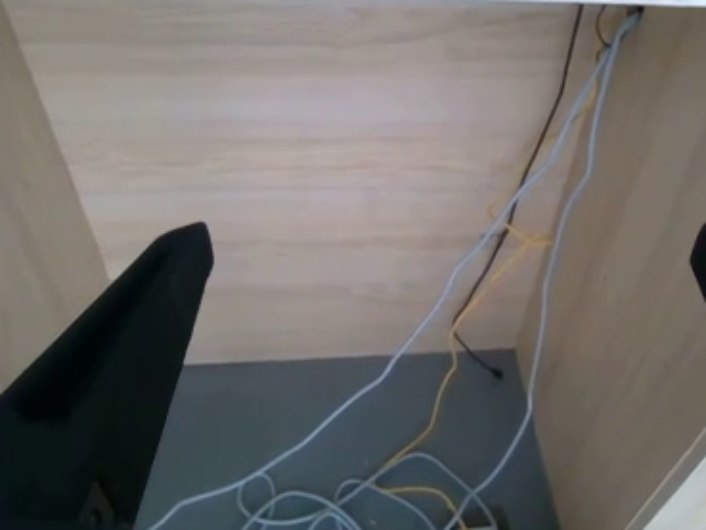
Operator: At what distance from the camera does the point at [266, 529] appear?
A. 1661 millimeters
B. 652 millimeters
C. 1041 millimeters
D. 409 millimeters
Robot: C
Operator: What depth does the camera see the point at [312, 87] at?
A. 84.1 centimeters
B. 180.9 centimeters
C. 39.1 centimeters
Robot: A
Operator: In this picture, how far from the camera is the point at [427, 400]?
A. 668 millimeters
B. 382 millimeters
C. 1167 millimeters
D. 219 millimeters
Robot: C
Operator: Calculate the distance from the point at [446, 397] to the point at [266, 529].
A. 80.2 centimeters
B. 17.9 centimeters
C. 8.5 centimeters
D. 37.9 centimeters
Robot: D
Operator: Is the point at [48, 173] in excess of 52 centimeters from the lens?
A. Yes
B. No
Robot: A
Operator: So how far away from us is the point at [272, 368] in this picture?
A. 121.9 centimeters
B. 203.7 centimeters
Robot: A
